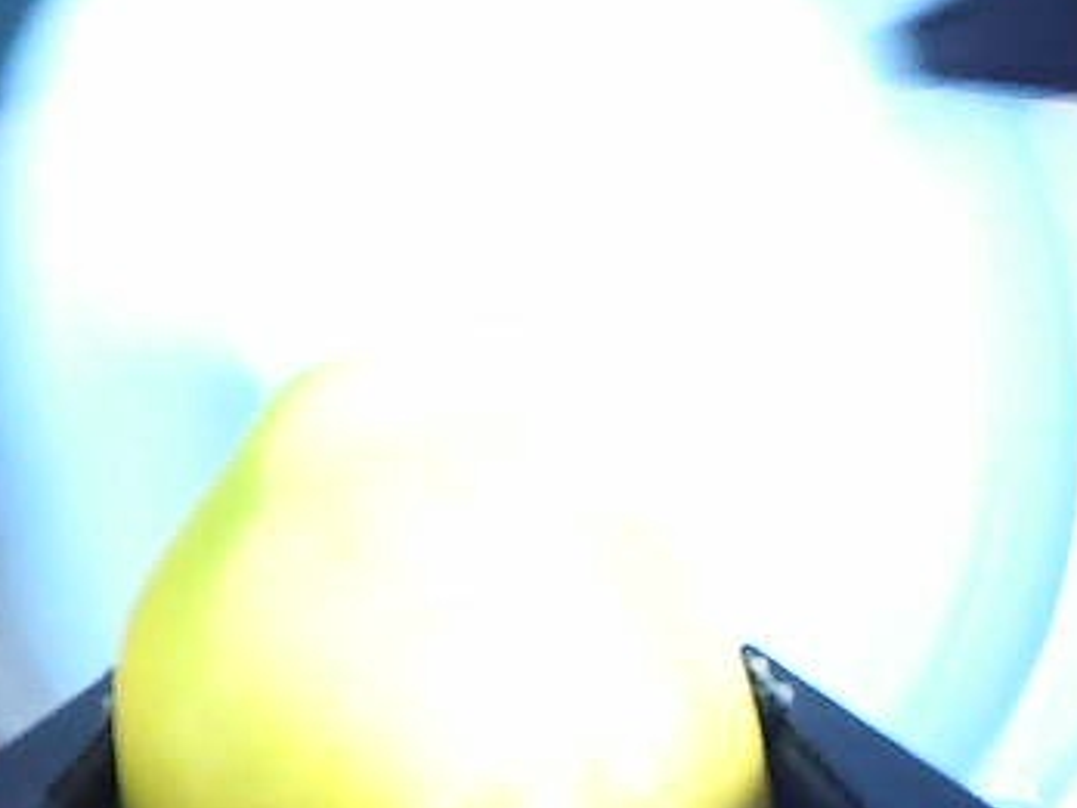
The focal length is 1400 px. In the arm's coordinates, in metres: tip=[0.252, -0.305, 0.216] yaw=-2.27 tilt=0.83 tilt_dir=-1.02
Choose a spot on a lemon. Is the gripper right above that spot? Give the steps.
Lemon: pixel (441, 781)
Spot straight below the gripper: (446, 697)
Gap right in the picture ≈ -0.013 m
Gap up in the picture ≈ -0.014 m
Picture right, in the arm's axes = (cos(yaw), sin(yaw)) = (cos(-2.27), sin(-2.27)) = (-0.644, -0.765)
Picture up, in the arm's axes = (-sin(yaw), cos(yaw)) = (0.765, -0.644)
Move = gap right * picture right + gap up * picture up = -0.013 * (-0.644, -0.765) + (-0.014) * (0.765, -0.644) = (-0.002, 0.019) m
Goal = tip + move = (0.252, -0.305) + (-0.002, 0.019) = (0.250, -0.286) m
Length of the move = sqrt((-0.002)^2 + 0.019^2) = 0.019 m
Lined up (within 0.02 m)? 0.019 < 0.02, so yes
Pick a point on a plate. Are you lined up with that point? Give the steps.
Plate: pixel (521, 168)
Spot straight below the gripper: (446, 697)
Gap right in the picture ≈ 0.031 m
Gap up in the picture ≈ 0.101 m
Picture right, in the arm's axes = (cos(yaw), sin(yaw)) = (cos(-2.27), sin(-2.27)) = (-0.644, -0.765)
Picture up, in the arm's axes = (-sin(yaw), cos(yaw)) = (0.765, -0.644)
Move = gap right * picture right + gap up * picture up = 0.031 * (-0.644, -0.765) + 0.101 * (0.765, -0.644) = (0.057, -0.089) m
Goal = tip + move = (0.252, -0.305) + (0.057, -0.089) = (0.309, -0.394) m
Length of the move = sqrt(0.057^2 + (-0.089)^2) = 0.106 m
Lined up (within 0.02 m)? 0.106 >= 0.02, so no
